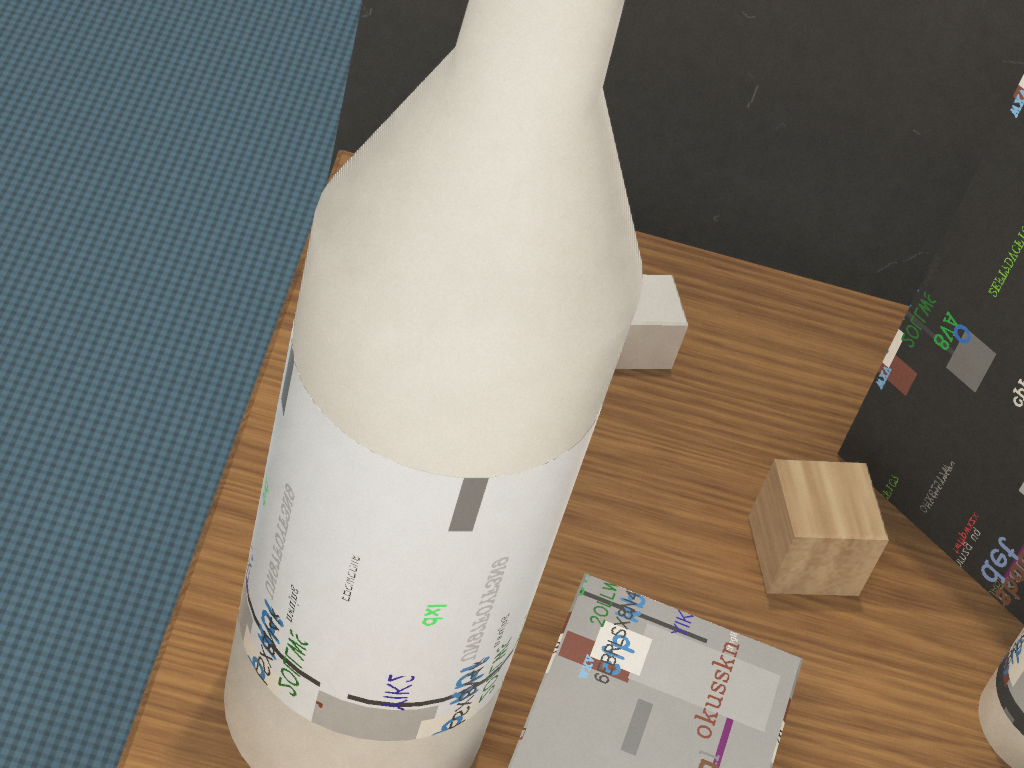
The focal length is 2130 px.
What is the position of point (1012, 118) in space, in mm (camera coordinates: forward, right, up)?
(611, 143, 76)

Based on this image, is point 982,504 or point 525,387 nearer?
point 525,387

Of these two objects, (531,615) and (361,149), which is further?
(531,615)

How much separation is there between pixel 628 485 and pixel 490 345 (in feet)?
0.81

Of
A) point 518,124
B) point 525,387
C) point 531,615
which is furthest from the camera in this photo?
point 531,615

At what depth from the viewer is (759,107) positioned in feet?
2.71

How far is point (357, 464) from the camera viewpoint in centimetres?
48.8

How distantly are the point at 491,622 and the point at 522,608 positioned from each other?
0.01m

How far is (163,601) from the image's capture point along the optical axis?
58.32 inches

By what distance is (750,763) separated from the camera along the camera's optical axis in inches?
23.74

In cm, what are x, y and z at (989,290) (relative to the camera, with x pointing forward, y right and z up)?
(64.3, 14.4, 2.8)

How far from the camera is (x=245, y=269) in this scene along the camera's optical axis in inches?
67.44

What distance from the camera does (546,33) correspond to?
419 millimetres

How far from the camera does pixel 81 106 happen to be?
1802mm

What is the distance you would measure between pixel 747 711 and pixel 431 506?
0.17 m

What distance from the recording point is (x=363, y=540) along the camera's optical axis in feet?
1.66

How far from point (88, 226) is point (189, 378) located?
176 millimetres

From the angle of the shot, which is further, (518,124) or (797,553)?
(797,553)

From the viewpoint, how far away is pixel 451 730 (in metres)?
0.57

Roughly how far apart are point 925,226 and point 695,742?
32.1 centimetres

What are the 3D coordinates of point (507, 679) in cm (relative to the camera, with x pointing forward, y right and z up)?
(63.3, -0.1, -8.8)

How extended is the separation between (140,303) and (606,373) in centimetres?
122.2

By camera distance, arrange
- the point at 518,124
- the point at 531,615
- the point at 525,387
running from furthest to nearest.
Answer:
the point at 531,615, the point at 525,387, the point at 518,124
